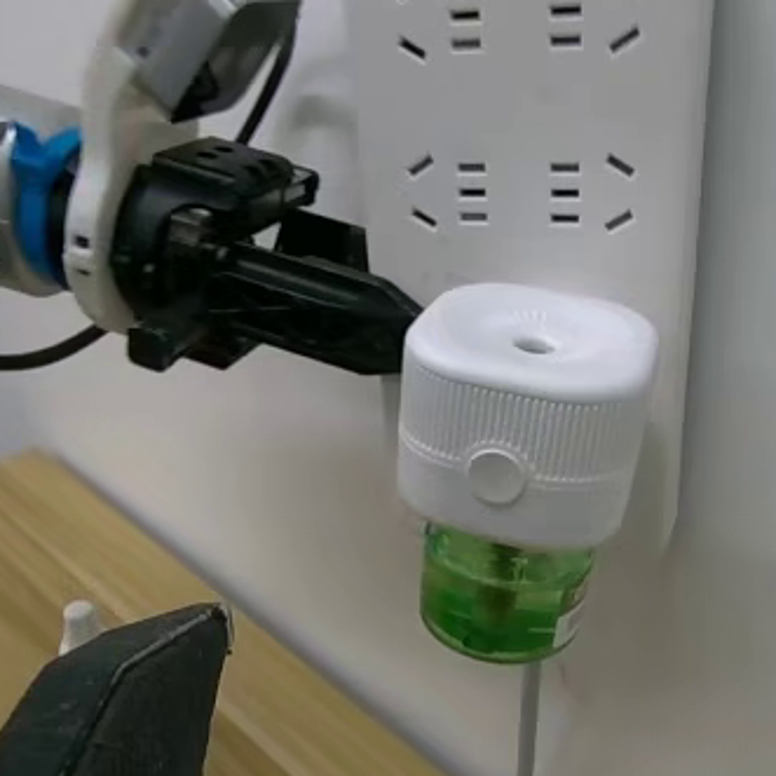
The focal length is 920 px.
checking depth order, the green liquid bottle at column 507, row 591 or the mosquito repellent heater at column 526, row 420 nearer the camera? the mosquito repellent heater
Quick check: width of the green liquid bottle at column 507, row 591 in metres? 0.041 m
